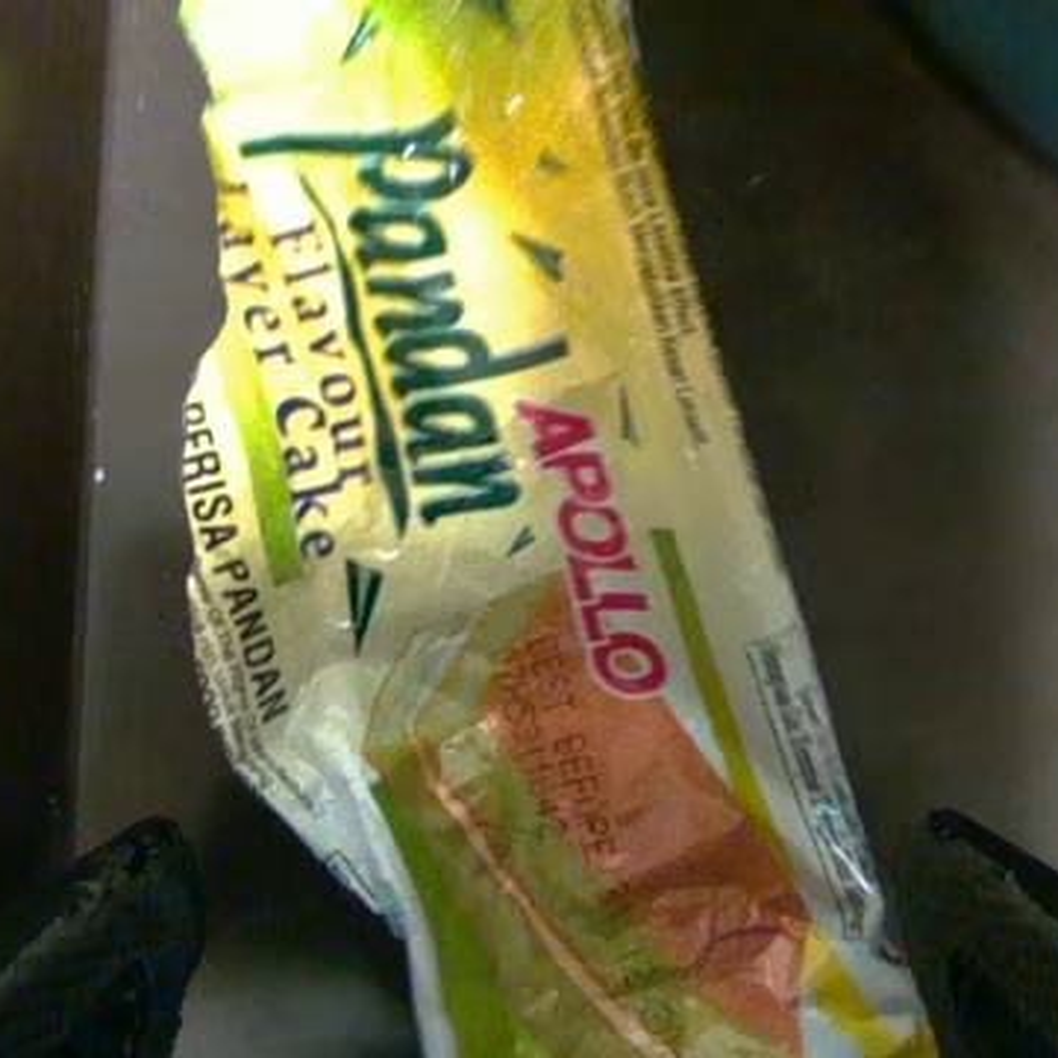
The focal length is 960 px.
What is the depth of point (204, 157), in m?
0.10
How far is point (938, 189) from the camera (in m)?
0.11
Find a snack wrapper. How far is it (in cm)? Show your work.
Location: (512, 689)
Edge pixels: (195, 633), (747, 469)
Size in the image = sqrt((747 - 195)^2 + (633 - 469)^2) = 576 px
True size: about 5.2 cm
Depth = focal length * true size / size in the image = 960 * 5.2 / 576 = 8.7 cm
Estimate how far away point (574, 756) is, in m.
0.08
